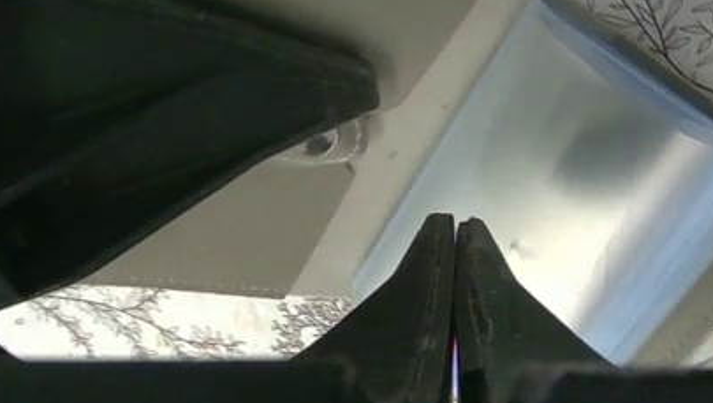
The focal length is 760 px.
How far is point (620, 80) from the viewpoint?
0.164 meters

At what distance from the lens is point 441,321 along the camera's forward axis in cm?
9.3

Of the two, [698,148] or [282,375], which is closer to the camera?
[282,375]

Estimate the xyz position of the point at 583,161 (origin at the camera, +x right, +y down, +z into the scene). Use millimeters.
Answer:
(52, -9, 169)

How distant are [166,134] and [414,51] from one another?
0.056 meters

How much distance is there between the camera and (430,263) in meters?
0.116

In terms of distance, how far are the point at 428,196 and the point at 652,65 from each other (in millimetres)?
64

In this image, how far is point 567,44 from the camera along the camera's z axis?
0.168 meters

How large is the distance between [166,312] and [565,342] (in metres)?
0.199

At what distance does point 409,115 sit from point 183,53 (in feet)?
0.198

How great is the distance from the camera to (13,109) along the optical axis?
0.133 meters

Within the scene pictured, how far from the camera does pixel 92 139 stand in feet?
0.447

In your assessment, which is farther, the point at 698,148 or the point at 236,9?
the point at 698,148

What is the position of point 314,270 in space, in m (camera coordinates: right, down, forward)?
(-0.010, 0.018, 0.209)

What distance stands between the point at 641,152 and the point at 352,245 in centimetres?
8.2

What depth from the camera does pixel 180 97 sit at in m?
0.142

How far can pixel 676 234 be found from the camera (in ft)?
0.544

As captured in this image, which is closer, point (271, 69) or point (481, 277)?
point (481, 277)

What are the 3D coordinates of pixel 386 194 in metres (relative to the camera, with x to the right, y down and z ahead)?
(0.008, -0.002, 0.199)

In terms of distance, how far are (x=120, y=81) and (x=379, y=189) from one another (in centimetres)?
7.8

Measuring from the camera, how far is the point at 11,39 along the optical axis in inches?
4.89

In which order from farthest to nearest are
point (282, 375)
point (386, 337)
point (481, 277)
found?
point (481, 277), point (386, 337), point (282, 375)

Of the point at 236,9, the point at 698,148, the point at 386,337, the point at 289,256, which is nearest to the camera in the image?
the point at 386,337
